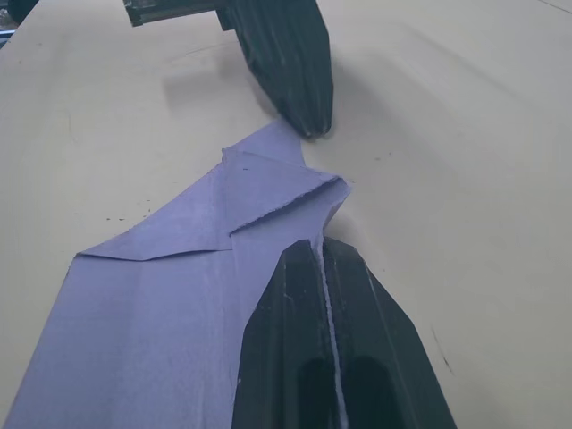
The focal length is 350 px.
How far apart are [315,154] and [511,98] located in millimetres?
121

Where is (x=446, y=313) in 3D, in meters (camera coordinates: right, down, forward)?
(0.049, 0.031, 0.106)

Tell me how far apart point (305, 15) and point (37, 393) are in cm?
16.4

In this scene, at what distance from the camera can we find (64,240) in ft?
0.416

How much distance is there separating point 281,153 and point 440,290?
8.3 centimetres

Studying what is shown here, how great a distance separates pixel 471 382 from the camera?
0.304 feet

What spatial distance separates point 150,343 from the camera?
0.321 ft

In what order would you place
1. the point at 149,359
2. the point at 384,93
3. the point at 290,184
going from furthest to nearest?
1. the point at 384,93
2. the point at 290,184
3. the point at 149,359

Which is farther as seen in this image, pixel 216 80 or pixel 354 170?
pixel 216 80

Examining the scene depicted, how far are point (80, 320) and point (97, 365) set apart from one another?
0.016 m

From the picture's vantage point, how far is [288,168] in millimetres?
136

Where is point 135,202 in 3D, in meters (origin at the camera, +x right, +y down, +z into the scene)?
(-0.059, -0.003, 0.136)

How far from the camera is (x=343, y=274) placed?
73mm

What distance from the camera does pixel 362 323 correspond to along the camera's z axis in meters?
0.063

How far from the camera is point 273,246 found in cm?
11.2

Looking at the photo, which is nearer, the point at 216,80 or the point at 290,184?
the point at 290,184

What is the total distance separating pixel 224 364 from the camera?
0.298 ft

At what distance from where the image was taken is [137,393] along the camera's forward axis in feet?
0.292

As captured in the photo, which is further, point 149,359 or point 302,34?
point 302,34

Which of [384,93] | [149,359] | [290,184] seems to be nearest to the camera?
[149,359]

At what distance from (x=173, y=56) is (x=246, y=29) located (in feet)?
0.329

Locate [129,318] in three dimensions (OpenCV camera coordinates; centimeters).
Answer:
(-4.6, 3.2, 10.2)

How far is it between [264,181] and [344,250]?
5.8cm
